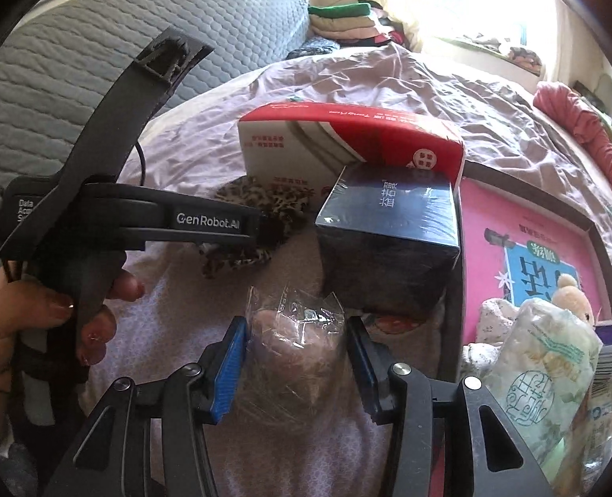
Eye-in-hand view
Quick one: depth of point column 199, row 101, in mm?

Close to 516 mm.

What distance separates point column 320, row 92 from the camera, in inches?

Approximately 16.9 in.

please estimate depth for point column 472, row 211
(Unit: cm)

It's about 18.2 cm away.

